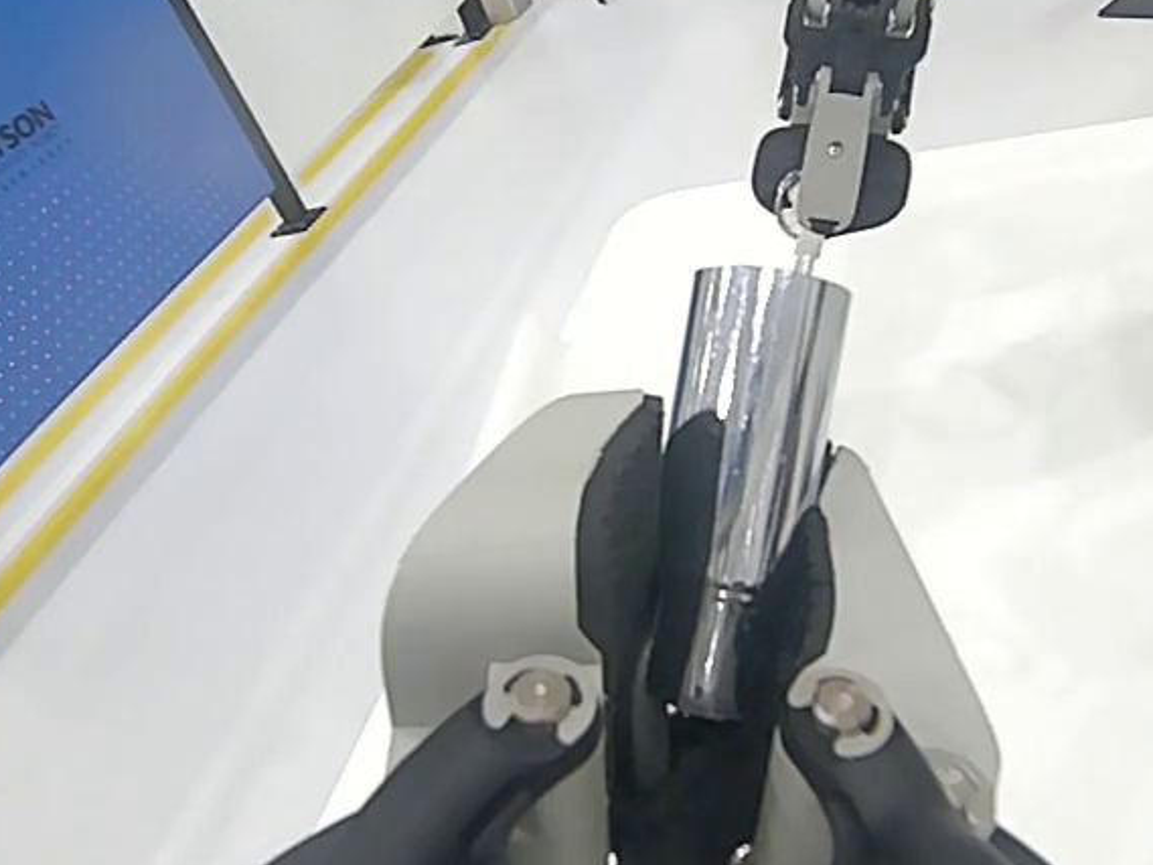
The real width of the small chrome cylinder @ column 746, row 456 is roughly 1.7 cm.
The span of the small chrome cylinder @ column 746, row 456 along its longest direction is 5.2 cm.
